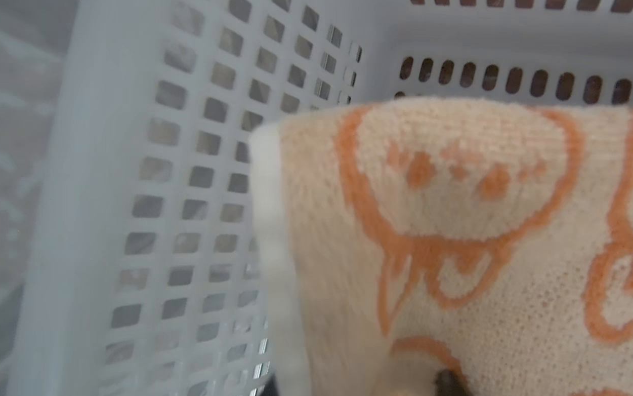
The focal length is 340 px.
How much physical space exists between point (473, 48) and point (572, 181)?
0.094 m

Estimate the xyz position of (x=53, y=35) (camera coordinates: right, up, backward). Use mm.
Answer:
(-89, 52, -131)

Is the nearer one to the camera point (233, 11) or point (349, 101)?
point (233, 11)

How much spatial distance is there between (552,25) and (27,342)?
0.193 metres

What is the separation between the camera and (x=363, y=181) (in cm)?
7.0

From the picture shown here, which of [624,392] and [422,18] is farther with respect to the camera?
[422,18]

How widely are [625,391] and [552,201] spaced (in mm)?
48

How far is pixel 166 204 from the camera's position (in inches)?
4.44

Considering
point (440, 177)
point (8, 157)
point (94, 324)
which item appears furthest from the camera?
point (8, 157)

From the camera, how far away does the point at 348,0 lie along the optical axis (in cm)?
13.7

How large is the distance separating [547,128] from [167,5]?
0.333 feet

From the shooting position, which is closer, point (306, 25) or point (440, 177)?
point (440, 177)

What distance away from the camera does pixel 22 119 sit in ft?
0.427

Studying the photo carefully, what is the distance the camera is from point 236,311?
139 mm

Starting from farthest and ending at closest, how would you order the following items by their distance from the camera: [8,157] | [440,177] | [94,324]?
[8,157], [94,324], [440,177]

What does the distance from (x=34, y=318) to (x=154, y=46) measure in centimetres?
7.5

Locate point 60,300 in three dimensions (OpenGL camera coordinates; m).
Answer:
(-0.067, -0.025, -0.102)

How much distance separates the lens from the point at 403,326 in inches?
3.48

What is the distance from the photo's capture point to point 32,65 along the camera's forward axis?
0.421 feet

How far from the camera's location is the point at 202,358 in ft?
0.434

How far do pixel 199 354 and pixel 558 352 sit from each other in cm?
11.6

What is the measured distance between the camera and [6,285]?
0.138 meters

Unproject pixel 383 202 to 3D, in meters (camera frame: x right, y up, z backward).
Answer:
(0.015, -0.001, -0.071)
